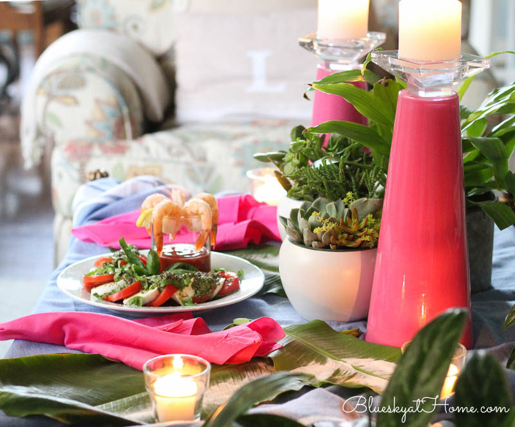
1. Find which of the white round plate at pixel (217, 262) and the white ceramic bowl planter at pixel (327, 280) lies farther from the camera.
The white round plate
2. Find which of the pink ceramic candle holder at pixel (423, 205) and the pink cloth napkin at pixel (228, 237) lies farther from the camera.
The pink cloth napkin
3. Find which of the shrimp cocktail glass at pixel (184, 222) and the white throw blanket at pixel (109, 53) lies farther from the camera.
The white throw blanket
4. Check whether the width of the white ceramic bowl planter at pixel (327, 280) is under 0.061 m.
No
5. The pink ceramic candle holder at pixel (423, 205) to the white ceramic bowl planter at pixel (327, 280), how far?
161 mm
